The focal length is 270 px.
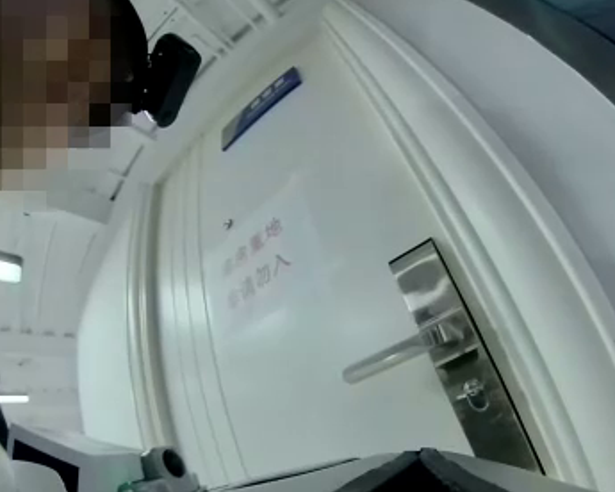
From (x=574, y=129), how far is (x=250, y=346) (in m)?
0.602

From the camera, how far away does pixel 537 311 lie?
0.182 metres

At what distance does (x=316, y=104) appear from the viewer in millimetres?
603

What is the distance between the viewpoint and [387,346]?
31.1cm

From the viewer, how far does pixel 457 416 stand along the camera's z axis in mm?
222

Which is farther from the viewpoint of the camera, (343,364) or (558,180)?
(343,364)

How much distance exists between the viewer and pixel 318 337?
389mm

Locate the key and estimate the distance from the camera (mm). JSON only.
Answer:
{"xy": [473, 391], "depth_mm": 220}

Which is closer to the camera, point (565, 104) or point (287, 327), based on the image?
point (565, 104)

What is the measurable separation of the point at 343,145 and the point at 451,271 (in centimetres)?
31.1

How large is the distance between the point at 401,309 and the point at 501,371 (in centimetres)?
14.5

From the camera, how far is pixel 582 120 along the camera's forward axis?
22.7 centimetres

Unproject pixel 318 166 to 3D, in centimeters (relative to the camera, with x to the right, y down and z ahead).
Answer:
(1.6, -14.5, 51.6)

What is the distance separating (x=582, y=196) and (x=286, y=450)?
0.548 metres

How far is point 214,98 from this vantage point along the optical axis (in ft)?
3.125

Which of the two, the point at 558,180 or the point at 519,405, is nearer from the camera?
the point at 519,405

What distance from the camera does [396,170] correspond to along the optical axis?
0.396 m

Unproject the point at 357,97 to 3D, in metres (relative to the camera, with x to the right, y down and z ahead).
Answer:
(0.080, -0.295, 0.525)
